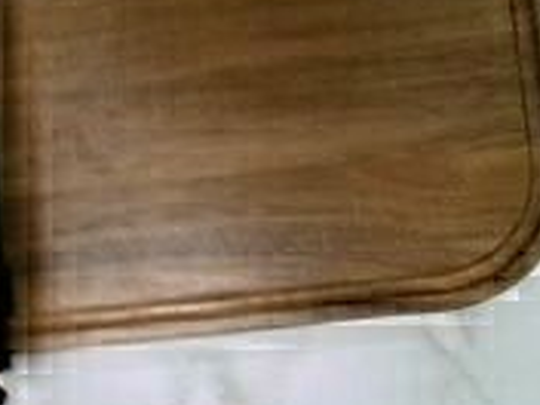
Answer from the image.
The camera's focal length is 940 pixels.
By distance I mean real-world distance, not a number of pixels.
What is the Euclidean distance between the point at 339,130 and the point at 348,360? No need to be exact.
~9 cm
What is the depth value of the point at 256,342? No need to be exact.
~39 cm
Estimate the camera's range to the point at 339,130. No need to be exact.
~38 cm
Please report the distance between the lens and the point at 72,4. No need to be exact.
~38 cm
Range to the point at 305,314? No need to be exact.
~38 cm
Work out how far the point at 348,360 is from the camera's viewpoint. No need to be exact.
~39 cm
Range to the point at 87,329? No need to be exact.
~37 cm
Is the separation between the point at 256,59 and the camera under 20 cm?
No
